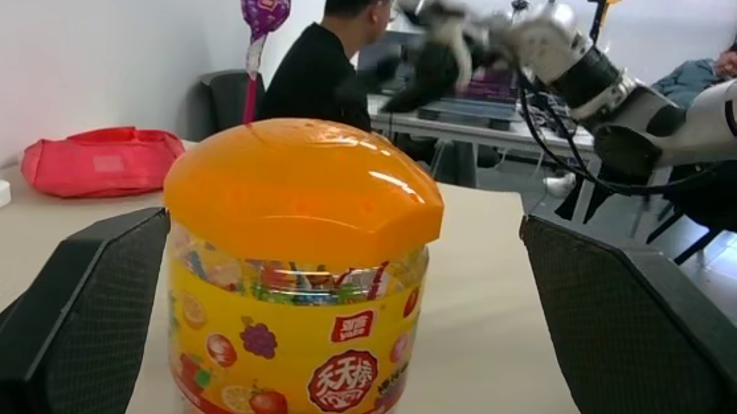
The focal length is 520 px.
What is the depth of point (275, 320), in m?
0.22
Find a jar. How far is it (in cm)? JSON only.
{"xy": [294, 326], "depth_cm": 21.7}
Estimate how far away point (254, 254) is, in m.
0.21
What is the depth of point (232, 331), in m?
0.22
